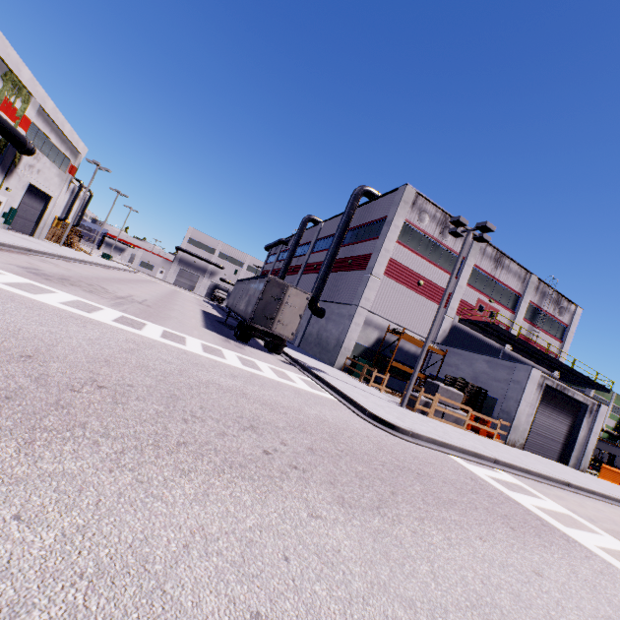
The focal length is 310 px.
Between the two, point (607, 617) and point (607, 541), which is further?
point (607, 541)

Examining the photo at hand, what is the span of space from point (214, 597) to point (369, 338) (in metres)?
22.5

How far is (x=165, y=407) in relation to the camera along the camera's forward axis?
490 centimetres

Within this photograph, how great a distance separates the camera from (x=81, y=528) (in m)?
2.27

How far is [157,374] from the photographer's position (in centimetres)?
633

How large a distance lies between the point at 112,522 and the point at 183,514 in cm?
58

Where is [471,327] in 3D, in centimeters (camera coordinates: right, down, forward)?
(1421, 151, 2751)

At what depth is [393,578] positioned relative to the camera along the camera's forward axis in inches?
122

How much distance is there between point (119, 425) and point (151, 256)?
8284 centimetres

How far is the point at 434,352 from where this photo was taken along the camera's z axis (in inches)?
994

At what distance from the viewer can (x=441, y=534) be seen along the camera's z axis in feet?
14.6

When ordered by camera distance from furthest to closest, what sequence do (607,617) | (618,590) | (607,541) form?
(607,541) > (618,590) > (607,617)

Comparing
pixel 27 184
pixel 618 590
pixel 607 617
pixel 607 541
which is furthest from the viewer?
pixel 27 184

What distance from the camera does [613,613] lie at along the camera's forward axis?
4.22 m

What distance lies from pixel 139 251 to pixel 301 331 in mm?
62268

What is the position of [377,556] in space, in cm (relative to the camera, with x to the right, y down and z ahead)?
(72, 263, 335)

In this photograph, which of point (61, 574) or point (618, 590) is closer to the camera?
point (61, 574)

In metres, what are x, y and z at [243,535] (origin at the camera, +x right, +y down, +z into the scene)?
(-0.60, 2.05, 2.85)

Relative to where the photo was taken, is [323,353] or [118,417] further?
[323,353]

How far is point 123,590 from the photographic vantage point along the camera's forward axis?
1.96m

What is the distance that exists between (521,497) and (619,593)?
3752 mm

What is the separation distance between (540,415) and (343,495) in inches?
854

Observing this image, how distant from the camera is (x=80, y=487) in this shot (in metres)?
2.64
